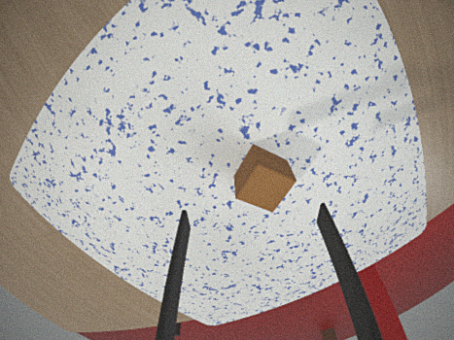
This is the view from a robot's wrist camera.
distance, fingertips to the block	5 centimetres
required lateral move for the surface at (144, 85)	left
the surface at (27, 209) side relative to gripper (left/right)	left
